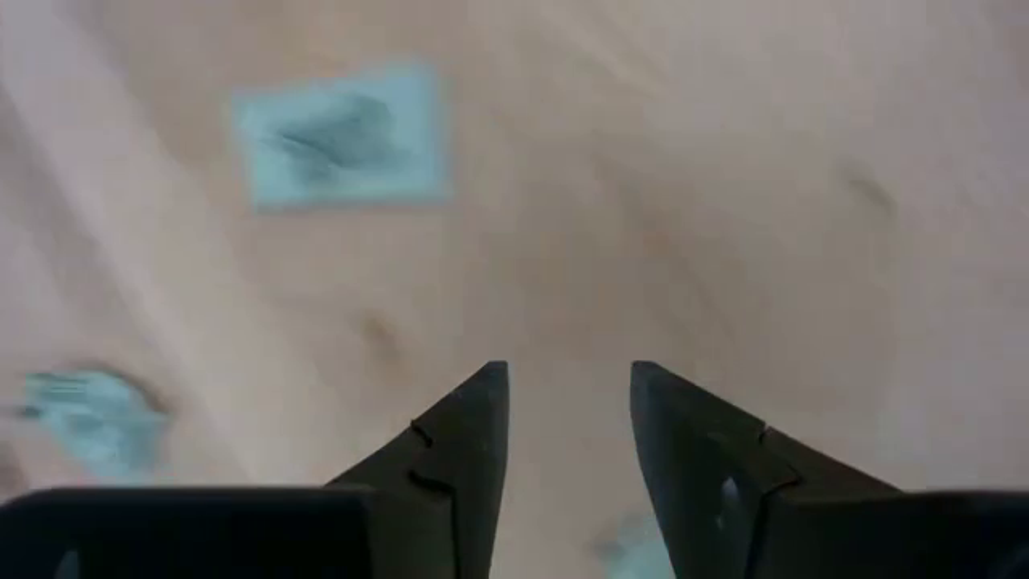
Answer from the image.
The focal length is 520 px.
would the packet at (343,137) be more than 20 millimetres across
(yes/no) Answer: yes
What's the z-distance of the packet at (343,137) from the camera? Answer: 147 millimetres from the camera.
